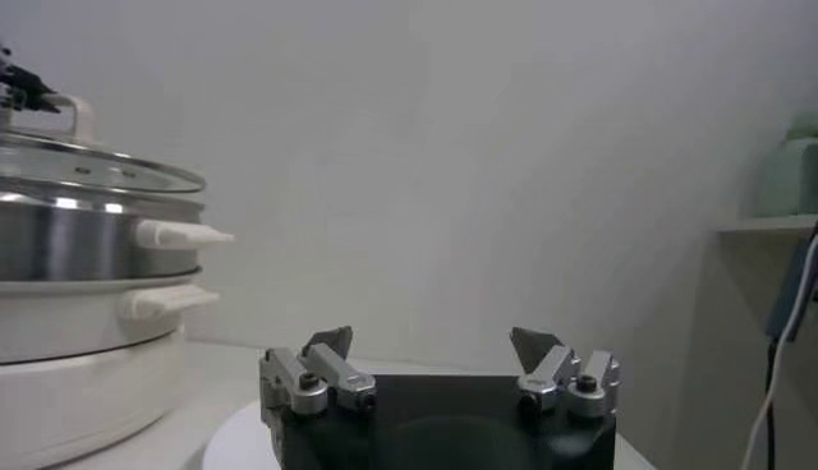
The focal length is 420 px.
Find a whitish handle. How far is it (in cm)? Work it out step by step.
Location: (148, 304)
Edge pixels: (121, 306), (219, 296)
Size in the image = sqrt((219 - 121)^2 + (306 - 296)^2) = 99 px
True size: about 8.8 cm
Depth = focal length * true size / size in the image = 420 * 8.8 / 99 = 37.3 cm
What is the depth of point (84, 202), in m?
0.32
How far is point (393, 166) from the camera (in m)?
0.71
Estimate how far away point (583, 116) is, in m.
0.71
